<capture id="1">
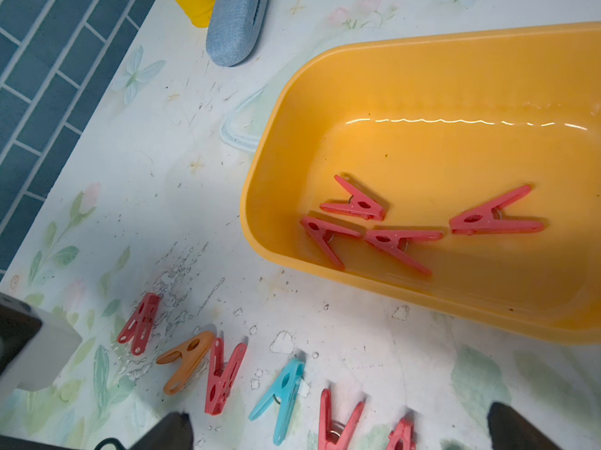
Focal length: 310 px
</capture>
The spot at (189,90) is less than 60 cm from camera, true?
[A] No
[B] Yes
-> [B] Yes
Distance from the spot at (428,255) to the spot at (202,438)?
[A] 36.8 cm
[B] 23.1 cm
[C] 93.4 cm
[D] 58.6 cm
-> [B] 23.1 cm
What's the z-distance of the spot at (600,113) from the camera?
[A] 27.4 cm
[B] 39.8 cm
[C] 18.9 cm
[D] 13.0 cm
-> [C] 18.9 cm
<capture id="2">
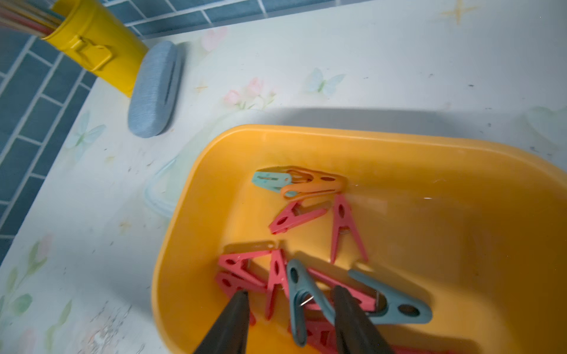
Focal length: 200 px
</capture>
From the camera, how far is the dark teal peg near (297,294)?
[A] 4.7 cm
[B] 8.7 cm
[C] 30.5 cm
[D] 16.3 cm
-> [D] 16.3 cm
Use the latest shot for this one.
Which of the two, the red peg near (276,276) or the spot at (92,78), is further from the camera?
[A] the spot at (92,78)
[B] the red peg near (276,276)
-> [A] the spot at (92,78)
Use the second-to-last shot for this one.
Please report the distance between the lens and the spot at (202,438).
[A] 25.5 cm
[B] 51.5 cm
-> [A] 25.5 cm
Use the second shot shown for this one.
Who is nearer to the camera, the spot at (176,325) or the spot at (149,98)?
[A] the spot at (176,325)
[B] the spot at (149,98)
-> [A] the spot at (176,325)
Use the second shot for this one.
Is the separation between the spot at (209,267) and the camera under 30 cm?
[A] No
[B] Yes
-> [B] Yes
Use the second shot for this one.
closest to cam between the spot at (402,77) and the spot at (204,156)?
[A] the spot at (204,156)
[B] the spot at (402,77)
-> [A] the spot at (204,156)
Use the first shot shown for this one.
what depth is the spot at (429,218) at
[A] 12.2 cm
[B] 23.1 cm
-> [B] 23.1 cm
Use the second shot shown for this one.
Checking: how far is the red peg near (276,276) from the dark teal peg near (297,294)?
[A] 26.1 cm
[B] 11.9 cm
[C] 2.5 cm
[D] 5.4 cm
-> [C] 2.5 cm
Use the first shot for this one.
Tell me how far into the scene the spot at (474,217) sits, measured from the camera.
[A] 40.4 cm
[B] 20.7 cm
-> [B] 20.7 cm
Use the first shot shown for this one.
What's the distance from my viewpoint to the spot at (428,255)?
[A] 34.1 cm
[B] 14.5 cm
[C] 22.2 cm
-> [C] 22.2 cm
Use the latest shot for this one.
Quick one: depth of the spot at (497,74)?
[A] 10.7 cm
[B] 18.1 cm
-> [B] 18.1 cm
